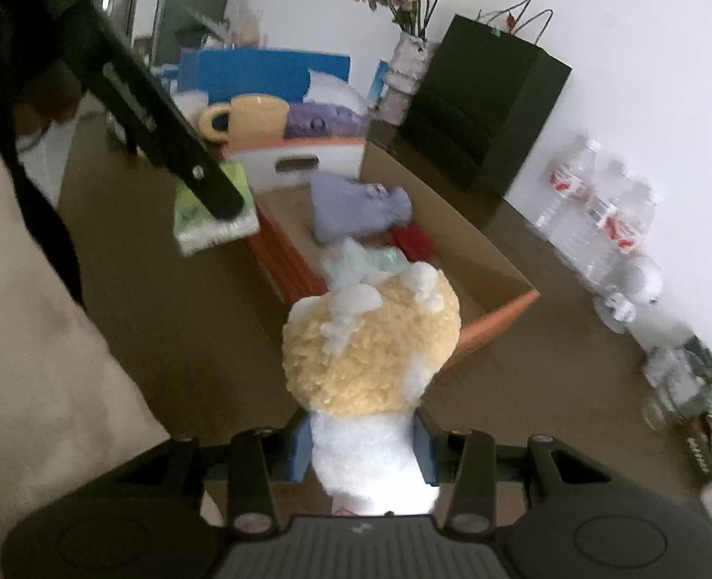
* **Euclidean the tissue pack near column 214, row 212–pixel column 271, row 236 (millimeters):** 155
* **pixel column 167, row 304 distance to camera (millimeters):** 315
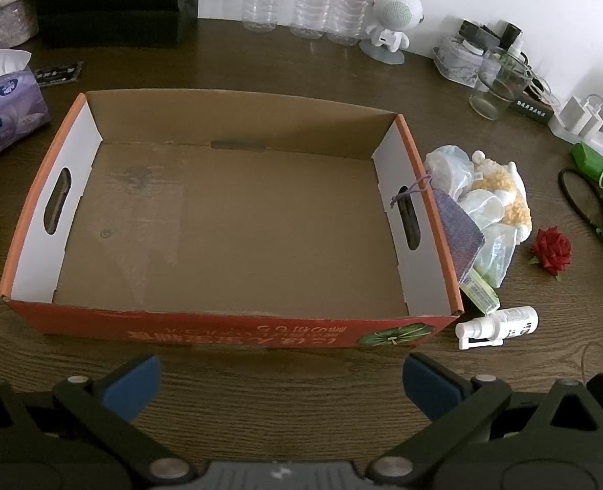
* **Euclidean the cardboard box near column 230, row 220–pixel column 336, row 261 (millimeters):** 105
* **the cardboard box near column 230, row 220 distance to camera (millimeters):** 351
